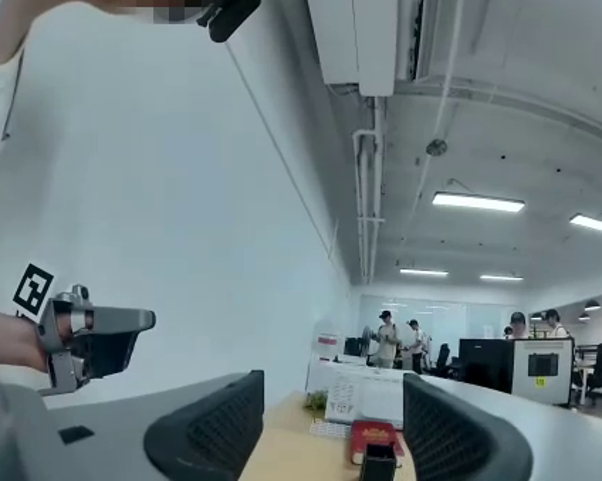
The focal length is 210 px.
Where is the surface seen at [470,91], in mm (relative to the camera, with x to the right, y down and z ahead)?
(1677, -1630, 1638)

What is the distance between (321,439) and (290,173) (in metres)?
1.492

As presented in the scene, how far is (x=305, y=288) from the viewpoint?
1.909 m

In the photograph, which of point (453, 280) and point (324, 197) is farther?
point (453, 280)

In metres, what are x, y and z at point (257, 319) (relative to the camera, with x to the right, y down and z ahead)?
(-0.241, 0.424, 1.107)

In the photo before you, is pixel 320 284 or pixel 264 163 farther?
pixel 320 284

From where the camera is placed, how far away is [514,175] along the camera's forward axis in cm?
241.7

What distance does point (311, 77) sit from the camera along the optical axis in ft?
5.652

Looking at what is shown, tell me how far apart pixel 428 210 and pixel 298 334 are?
3.710 m

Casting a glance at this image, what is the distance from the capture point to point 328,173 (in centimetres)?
259.3

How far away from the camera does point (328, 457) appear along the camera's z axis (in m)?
0.500

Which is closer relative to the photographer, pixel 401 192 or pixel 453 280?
pixel 401 192

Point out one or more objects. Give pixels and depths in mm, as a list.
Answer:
- pen holder (376, 468): 345 mm
- red book (374, 439): 560 mm

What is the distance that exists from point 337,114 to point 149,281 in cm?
237.9

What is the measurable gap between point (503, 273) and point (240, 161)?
22.094ft

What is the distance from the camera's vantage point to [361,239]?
3570 millimetres

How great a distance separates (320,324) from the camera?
223.6 cm

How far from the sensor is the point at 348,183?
11.328ft
